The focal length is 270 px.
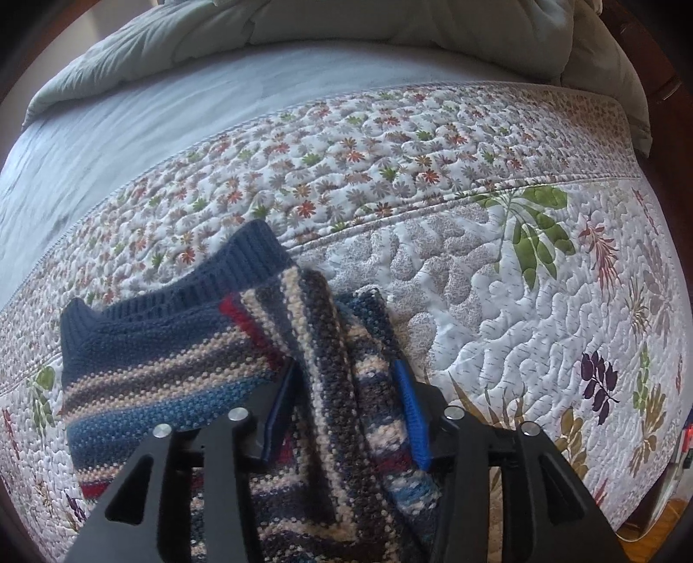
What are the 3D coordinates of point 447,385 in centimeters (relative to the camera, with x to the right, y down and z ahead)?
(6.7, 6.0, 16.0)

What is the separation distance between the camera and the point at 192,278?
0.171 metres

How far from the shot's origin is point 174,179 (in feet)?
0.675

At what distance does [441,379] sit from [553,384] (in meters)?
0.106

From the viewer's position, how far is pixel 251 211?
0.629 ft

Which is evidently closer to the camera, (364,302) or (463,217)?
(364,302)

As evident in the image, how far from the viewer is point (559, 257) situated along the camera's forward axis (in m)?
0.179

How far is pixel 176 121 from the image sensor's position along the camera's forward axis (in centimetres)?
23.4

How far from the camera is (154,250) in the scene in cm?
18.7

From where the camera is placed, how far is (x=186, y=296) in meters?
0.165

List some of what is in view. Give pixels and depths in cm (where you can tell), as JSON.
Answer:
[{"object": "white quilted bedspread", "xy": [497, 303], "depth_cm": 17.1}, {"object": "rumpled grey-green comforter", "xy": [390, 26]}, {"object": "striped knit sweater", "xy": [173, 372], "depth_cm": 12.7}]

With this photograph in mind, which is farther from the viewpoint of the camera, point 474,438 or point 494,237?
point 494,237

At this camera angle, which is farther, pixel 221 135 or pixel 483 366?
pixel 221 135

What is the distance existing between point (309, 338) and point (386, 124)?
0.677 feet

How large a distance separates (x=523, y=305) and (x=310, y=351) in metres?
0.163

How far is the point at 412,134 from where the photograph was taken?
203mm

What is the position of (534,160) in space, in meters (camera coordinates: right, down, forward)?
(0.197, -0.141, 0.199)

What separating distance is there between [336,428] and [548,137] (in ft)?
1.193
